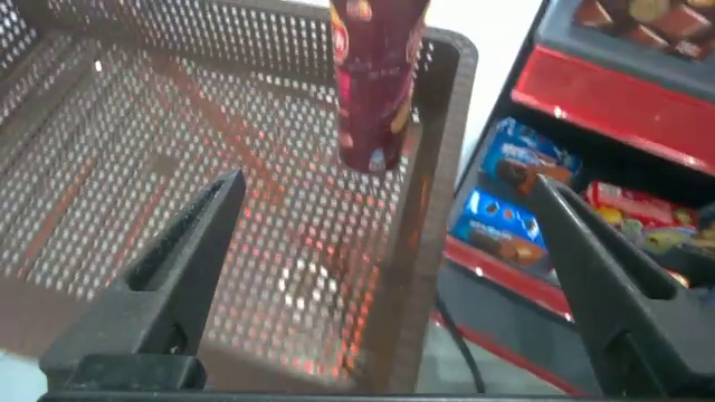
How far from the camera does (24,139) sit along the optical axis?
0.393 m

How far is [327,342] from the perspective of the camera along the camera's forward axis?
0.306m

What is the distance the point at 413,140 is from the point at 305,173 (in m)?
0.118

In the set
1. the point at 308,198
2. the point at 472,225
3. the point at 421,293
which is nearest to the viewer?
the point at 421,293

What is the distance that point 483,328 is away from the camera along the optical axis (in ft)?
3.180

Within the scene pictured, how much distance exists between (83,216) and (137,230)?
0.061 meters

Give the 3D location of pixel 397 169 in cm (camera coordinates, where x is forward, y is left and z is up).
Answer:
(37.2, -4.1, 3.7)

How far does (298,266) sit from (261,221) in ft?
0.193

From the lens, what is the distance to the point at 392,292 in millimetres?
320

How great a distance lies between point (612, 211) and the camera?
57.5 cm

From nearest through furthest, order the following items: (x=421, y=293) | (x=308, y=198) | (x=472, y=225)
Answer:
1. (x=421, y=293)
2. (x=308, y=198)
3. (x=472, y=225)

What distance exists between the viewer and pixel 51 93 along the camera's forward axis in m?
0.416

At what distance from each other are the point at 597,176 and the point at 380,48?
0.552m

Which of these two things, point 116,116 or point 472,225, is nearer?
point 116,116

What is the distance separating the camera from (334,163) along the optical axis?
37.9cm

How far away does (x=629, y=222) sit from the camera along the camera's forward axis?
57.5 cm

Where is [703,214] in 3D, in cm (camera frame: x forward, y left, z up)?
(56.1, -53.8, -1.4)

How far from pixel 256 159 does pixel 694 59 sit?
367mm

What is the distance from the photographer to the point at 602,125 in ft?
0.896

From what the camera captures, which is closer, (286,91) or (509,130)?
(286,91)

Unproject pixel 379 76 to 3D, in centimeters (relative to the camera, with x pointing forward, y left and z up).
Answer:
(23.9, -1.5, 8.5)

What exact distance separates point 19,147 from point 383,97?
0.405 m

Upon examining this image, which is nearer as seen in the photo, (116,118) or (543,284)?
(116,118)
